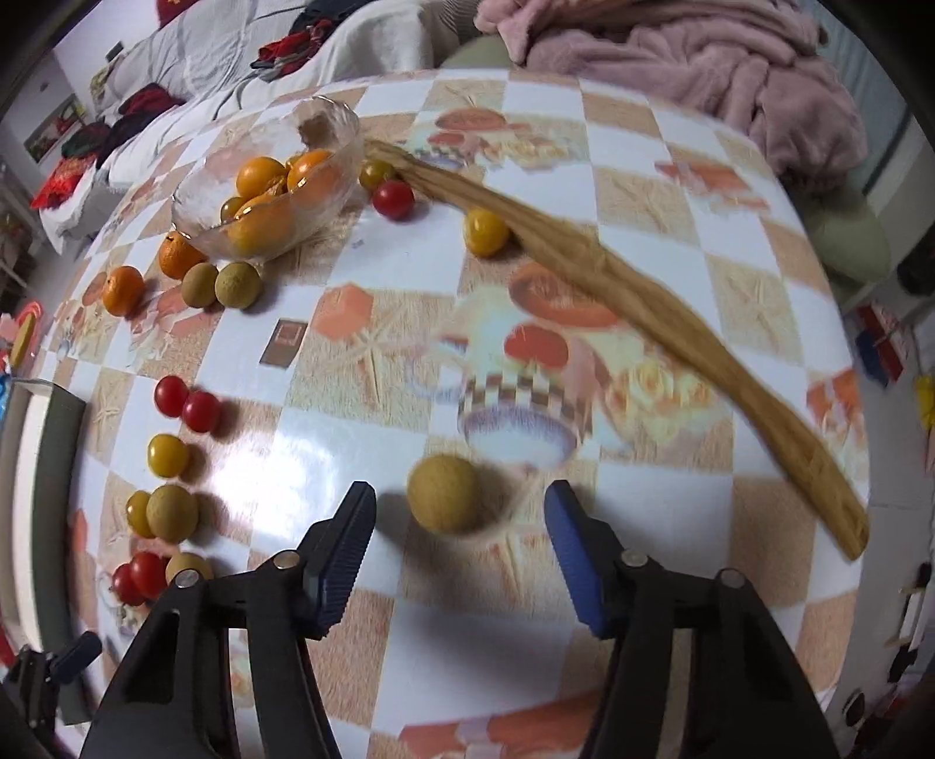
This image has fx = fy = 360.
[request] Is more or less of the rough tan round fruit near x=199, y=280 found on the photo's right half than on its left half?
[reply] Less
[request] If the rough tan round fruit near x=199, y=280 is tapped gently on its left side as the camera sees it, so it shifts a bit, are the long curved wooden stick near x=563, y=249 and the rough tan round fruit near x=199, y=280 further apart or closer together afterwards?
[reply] Closer together
